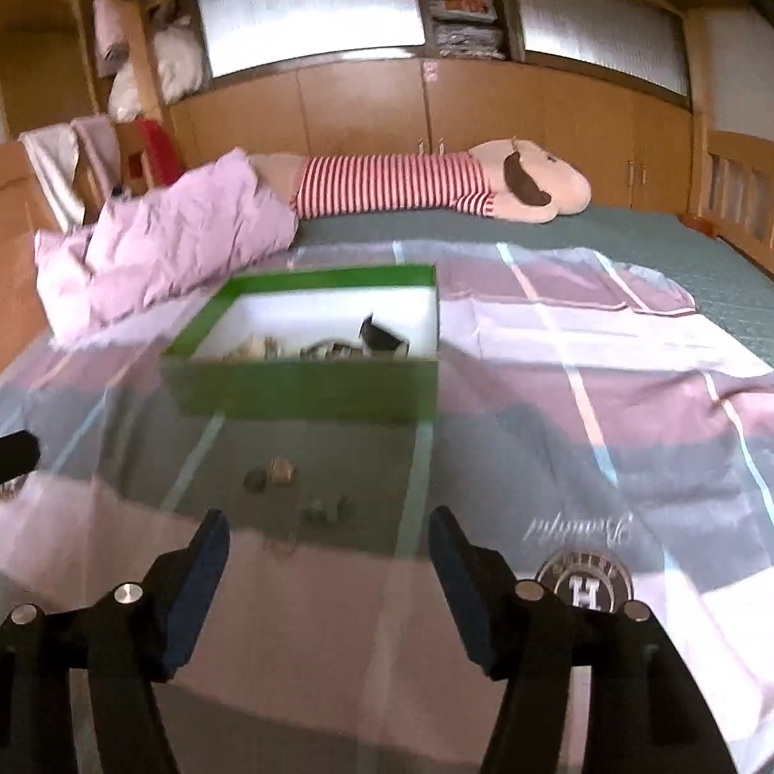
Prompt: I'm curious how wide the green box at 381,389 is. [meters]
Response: 0.294 m

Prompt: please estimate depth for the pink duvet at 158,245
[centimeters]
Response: 62.6 cm

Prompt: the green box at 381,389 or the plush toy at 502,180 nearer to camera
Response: The green box

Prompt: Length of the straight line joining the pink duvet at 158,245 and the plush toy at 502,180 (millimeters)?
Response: 807 mm

